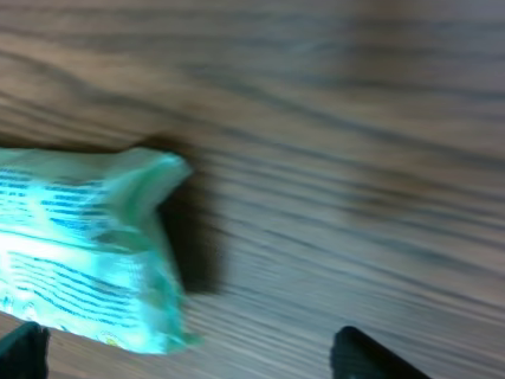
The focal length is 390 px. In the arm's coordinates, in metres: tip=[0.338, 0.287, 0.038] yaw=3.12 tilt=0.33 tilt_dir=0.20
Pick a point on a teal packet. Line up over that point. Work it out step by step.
Teal packet: at (43, 216)
Spot straight below the gripper: (241, 248)
Gap right in the image ≈ -0.057 m
Gap up in the image ≈ 0.017 m
Image right, in the arm's axes = (cos(yaw), sin(yaw)) = (cos(3.12), sin(3.12)) = (-1.000, 0.022)
Image up, in the arm's axes = (-sin(yaw), cos(yaw)) = (-0.022, -1.000)
Move = gap right × image right + gap up × image up = -0.057 × (-1.000, 0.022) + 0.017 × (-0.022, -1.000) = (0.057, -0.018) m
New position = tip + move = (0.338, 0.287) + (0.057, -0.018) = (0.395, 0.269) m
Length of the move = √(0.057² + (-0.018)²) = 0.060 m
Already lined up (within 0.02 m)? 0.060 ≥ 0.02, so no
